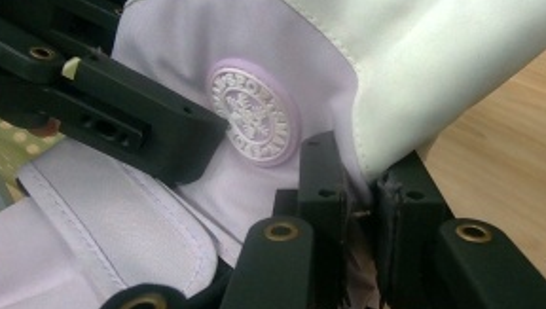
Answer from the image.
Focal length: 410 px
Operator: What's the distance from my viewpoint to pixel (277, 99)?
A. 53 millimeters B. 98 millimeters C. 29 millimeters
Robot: B
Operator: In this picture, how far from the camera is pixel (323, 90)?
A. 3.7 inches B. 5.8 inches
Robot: A
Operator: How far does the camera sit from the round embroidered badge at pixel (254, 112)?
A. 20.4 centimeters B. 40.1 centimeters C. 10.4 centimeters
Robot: C
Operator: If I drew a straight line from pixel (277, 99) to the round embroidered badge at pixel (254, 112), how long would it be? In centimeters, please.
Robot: 0.9 centimeters
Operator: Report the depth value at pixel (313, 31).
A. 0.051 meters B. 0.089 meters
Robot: B
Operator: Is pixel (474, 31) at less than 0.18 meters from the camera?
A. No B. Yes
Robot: B
